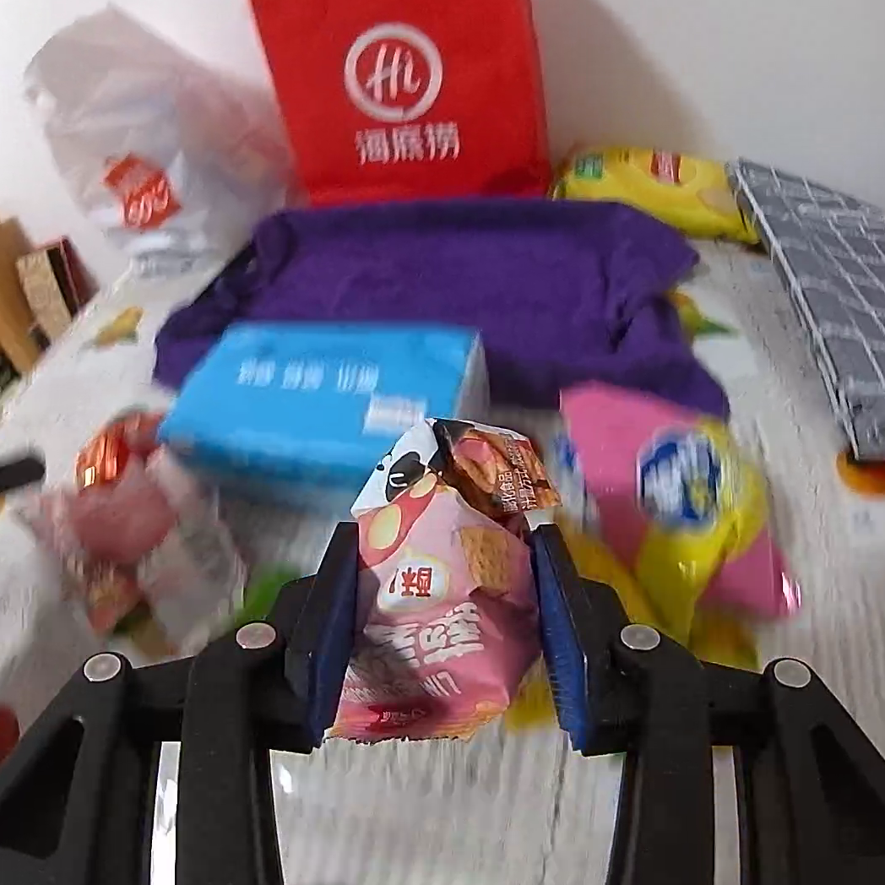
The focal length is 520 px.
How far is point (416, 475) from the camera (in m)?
0.122
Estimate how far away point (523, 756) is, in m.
0.162
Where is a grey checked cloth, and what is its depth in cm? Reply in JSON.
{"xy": [861, 271], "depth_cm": 31.4}
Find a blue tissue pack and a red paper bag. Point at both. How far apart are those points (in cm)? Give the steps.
Blue tissue pack: pixel (290, 412), depth: about 23.1 cm
Red paper bag: pixel (402, 50), depth: about 34.4 cm
Offset in the image plane: about 28.9 cm
Depth offset = 34.4 - 23.1 = 11.3 cm
Total distance = sqrt(offset in the image plane^2 + depth offset^2) = sqrt(28.9^2 + 11.3^2) = 31.0 cm
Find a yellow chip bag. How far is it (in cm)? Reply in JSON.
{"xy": [683, 191], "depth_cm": 39.7}
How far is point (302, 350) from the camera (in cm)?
25.9
